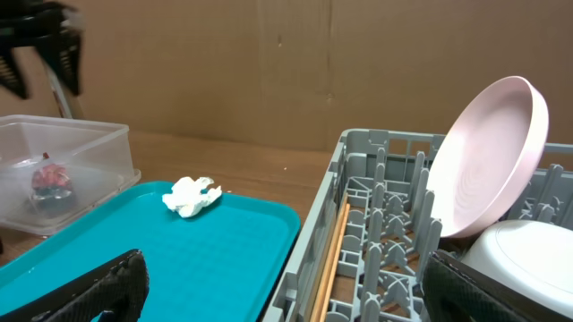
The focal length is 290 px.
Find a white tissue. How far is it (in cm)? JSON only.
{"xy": [185, 201], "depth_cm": 41.8}
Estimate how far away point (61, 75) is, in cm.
34.8
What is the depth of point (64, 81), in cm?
35.5
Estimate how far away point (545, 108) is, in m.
0.241
